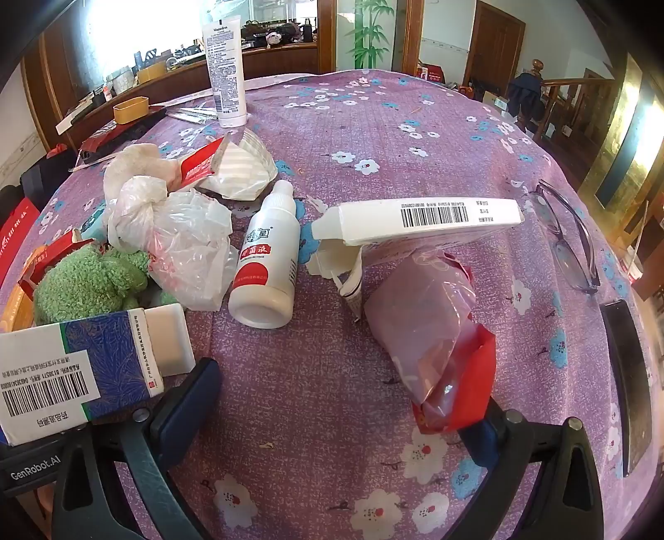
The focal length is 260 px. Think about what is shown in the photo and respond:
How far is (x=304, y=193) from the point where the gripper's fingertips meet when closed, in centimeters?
12.0

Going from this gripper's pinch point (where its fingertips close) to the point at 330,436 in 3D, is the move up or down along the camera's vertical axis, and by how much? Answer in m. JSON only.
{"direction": "down", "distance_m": 0.027}

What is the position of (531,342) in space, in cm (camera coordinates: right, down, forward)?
(12.0, 3.3, 11.2)

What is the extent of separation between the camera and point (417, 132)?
258mm

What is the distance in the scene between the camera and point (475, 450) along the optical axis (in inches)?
2.63

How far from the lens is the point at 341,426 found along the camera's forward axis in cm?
9.8

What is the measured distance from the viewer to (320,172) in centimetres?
19.9

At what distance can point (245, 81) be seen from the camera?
15.87 inches

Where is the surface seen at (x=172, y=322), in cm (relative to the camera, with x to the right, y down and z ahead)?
(-6.8, 1.6, 9.6)

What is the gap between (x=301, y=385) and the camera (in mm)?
108

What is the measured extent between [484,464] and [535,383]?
0.073 metres

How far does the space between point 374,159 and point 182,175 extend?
0.168 m

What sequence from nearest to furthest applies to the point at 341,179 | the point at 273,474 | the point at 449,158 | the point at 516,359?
the point at 273,474
the point at 516,359
the point at 341,179
the point at 449,158

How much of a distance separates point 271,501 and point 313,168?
0.758ft

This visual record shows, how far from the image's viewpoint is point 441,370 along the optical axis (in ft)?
0.239

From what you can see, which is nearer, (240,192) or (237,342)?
(237,342)

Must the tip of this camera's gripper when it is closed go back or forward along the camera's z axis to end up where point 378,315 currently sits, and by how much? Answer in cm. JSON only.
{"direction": "back", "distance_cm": 2.4}

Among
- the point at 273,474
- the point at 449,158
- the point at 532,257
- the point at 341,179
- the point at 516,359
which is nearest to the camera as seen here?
the point at 273,474

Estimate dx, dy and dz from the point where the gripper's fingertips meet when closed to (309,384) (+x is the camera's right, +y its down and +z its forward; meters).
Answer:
(-0.009, 0.007, -0.021)

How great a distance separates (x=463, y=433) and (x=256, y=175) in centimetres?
18.0

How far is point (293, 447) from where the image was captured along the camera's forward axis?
93 millimetres

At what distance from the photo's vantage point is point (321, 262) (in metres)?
0.129

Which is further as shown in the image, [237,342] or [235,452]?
[237,342]

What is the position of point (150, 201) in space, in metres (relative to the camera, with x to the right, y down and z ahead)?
(-0.078, -0.038, 0.088)

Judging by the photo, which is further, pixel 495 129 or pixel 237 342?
pixel 495 129

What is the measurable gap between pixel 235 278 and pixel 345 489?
4.09 inches

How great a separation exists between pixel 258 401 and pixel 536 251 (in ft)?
0.681
